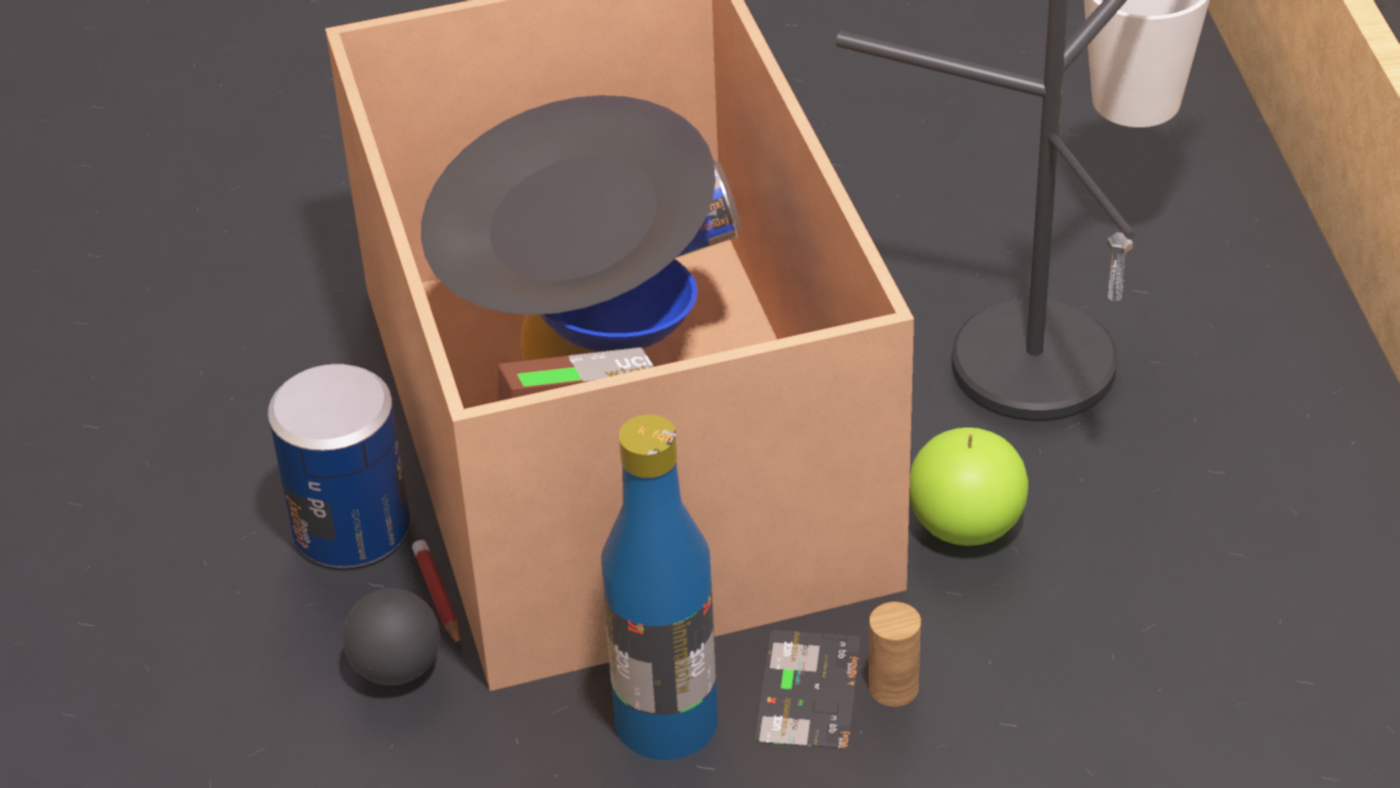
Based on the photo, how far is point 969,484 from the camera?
1.59 metres

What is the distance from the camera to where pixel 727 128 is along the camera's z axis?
1.78 meters

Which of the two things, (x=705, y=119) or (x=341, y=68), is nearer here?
(x=341, y=68)

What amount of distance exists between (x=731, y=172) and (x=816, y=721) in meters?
0.43

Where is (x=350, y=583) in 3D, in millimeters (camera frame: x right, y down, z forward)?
(-215, 117, 1633)

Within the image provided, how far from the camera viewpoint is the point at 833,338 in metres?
1.46

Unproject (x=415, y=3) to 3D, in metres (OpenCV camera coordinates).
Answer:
(-0.224, -0.307, 2.086)

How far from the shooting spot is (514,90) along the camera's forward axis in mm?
1749

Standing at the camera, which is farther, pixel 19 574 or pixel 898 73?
pixel 898 73

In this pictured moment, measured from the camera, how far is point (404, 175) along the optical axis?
1769 mm

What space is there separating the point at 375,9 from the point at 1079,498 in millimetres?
743

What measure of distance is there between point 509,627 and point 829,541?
19.5cm

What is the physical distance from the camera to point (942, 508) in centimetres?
159.9

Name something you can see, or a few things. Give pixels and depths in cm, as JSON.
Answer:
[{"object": "cylinder", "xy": [894, 653], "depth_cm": 151.4}, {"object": "bolt", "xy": [1117, 265], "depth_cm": 153.2}]

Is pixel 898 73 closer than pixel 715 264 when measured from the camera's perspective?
No

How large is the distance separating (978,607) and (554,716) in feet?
0.87

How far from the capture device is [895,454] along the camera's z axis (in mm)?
1530

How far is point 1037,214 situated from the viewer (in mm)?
1663
